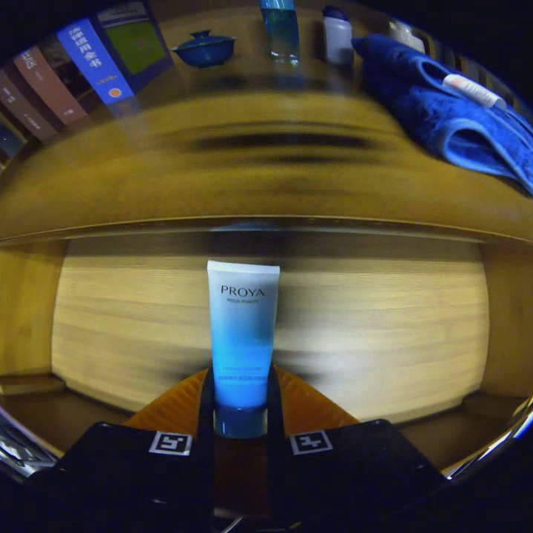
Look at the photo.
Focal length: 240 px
width check, the blue tube at <242, 340> vs 1.3 cm: is it wider
True or false?
true
depth from camera for the countertop at <223, 178>
About 10.0 cm from the camera.
For this image, determine the depth of the blue tube at <242, 340>.
10.4 cm.
